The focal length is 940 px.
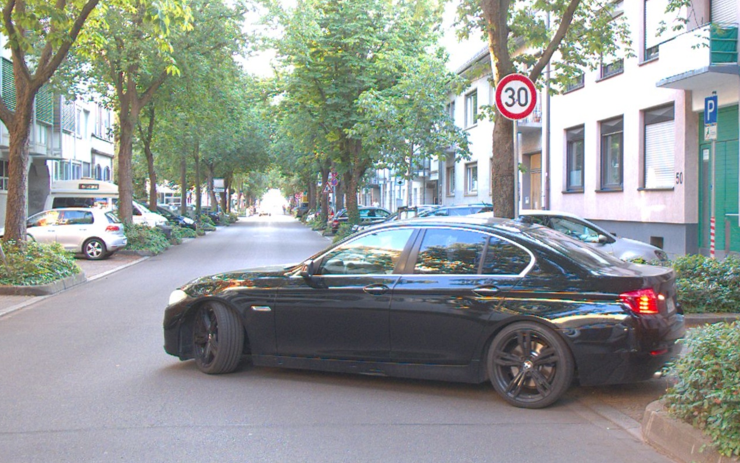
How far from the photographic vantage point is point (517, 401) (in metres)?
7.40

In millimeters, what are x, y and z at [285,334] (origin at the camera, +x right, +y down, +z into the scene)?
(-749, 872, 8428)

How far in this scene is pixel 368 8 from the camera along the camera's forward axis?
35.6 metres

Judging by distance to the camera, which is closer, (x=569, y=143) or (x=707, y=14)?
(x=707, y=14)

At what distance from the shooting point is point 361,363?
8070mm

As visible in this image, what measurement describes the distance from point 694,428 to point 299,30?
26.4 meters

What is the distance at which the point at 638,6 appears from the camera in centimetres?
2353

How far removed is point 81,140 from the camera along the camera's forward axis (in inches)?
2052

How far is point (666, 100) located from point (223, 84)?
64.7ft

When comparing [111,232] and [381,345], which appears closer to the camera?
[381,345]

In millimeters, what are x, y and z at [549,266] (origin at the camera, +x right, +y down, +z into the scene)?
(1446, 267, 7520)

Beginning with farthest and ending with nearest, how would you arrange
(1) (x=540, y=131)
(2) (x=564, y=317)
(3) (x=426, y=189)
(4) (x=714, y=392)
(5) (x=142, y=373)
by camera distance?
(3) (x=426, y=189)
(1) (x=540, y=131)
(5) (x=142, y=373)
(2) (x=564, y=317)
(4) (x=714, y=392)

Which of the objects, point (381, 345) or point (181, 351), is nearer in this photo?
point (381, 345)

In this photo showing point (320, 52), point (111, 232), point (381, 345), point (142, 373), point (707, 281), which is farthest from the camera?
point (320, 52)

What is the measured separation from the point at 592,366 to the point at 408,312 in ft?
5.17

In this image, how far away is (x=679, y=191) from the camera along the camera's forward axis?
69.8 ft

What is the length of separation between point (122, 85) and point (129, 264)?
8606mm

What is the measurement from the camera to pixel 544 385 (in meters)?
7.38

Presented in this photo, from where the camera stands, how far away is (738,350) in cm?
562

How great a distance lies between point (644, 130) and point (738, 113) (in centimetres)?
462

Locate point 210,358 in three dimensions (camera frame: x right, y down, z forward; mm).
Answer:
(-1485, 1131, 8876)

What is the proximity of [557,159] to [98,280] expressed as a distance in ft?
51.1

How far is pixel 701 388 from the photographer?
6.00 meters
